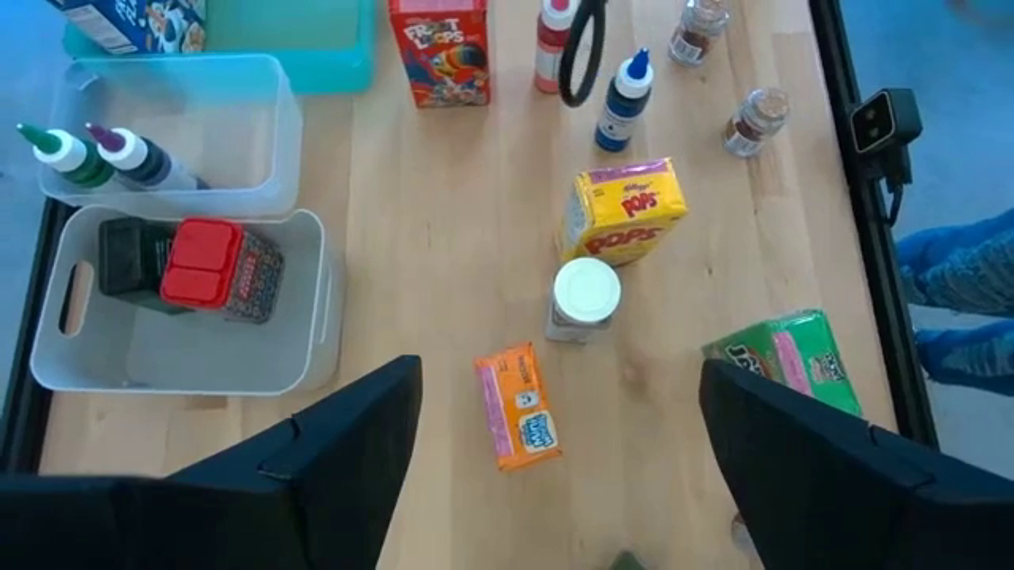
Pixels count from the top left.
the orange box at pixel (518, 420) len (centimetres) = 7
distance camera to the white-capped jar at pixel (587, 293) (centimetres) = 34
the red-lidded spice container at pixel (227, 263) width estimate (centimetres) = 9
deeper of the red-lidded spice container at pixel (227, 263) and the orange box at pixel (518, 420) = red-lidded spice container
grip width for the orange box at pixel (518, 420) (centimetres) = 4
